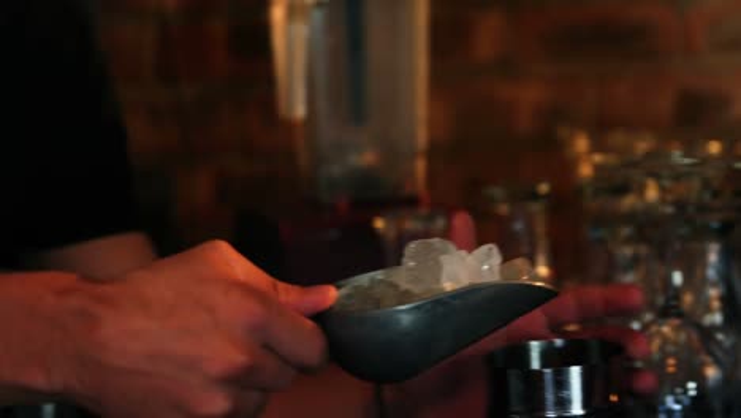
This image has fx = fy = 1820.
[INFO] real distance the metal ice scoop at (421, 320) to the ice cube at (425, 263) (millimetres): 48
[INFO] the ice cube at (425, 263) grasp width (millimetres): 29
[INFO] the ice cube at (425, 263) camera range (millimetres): 1196
